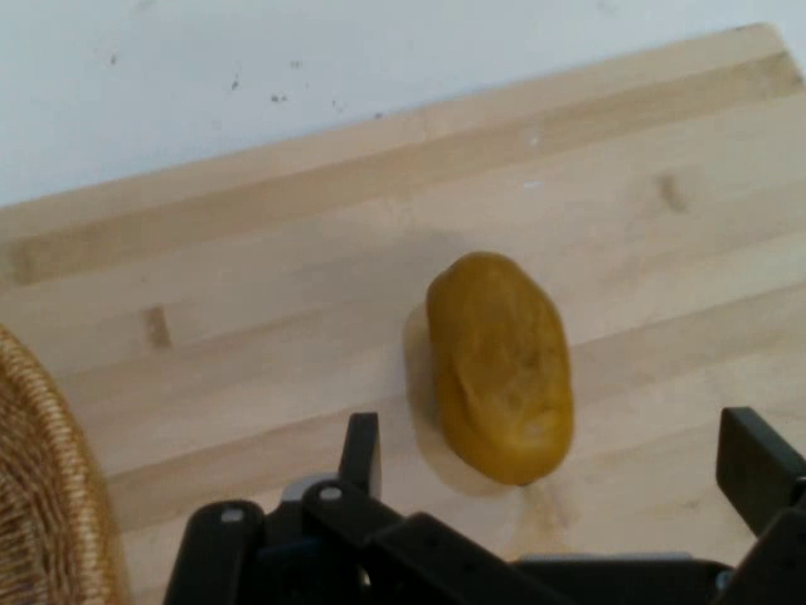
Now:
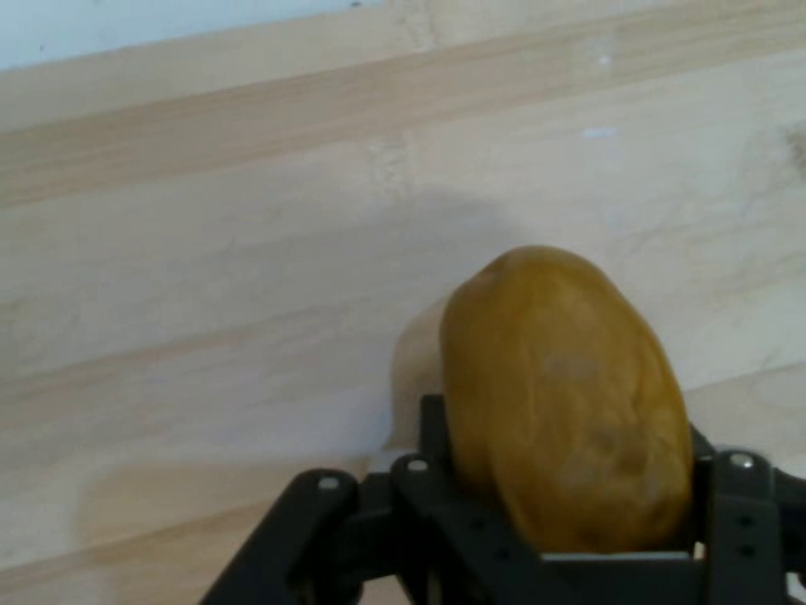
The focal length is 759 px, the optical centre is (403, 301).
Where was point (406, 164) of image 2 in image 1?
[411, 211]
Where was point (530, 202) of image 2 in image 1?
[490, 230]
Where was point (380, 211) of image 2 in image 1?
[396, 240]
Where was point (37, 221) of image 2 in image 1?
[192, 256]
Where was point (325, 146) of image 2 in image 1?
[361, 203]
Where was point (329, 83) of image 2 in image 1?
[362, 165]
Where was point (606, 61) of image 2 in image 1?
[537, 141]
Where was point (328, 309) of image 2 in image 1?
[365, 300]
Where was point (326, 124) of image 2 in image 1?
[361, 189]
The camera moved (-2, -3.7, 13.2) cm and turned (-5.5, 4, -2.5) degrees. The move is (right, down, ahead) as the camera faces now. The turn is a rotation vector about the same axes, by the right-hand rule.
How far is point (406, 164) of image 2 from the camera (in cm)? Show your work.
Same point in image 1: (411, 211)
Lens distortion: small
Without the rotation = (411, 211) rotated by (5.5, -4, 2.5) degrees = (363, 135)
Disparity in x = 363 − 406 = -43 px
Pixels from centre = 363 − 403 = -40 px
Depth = (focal length × move right − pixels from centre × move ahead) ÷ disparity = (759 × (-2) − (-40) × 13.2) ÷ (-43) = (-1518 − (-528)) ÷ (-43) = -990 ÷ (-43) = 23.0 cm
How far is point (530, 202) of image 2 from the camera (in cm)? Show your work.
Same point in image 1: (490, 230)
Lens distortion: small
Without the rotation = (490, 230) rotated by (5.5, -4, 2.5) degrees = (442, 159)
Disparity in x = 442 − 530 = -88 px
Pixels from centre = 442 − 403 = 39 px
Depth = (focal length × move right − pixels from centre × move ahead) ÷ disparity = (759 × (-2) − 39 × 13.2) ÷ (-88) = (-1518 − 514.8) ÷ (-88) = -2032.8 ÷ (-88) = 23.1 cm
